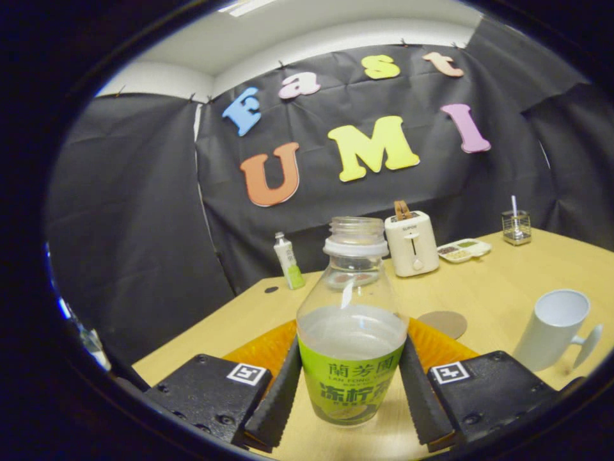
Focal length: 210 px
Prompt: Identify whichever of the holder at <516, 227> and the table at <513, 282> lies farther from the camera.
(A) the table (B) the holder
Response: (B) the holder

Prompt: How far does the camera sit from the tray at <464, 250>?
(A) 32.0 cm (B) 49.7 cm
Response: (B) 49.7 cm

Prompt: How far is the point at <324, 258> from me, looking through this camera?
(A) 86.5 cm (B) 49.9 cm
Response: (A) 86.5 cm

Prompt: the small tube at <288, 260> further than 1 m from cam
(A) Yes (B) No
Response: (B) No

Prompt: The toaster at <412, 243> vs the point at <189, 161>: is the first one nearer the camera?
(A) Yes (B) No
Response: (A) Yes

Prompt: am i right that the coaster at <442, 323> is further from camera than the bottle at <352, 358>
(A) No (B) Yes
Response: (B) Yes

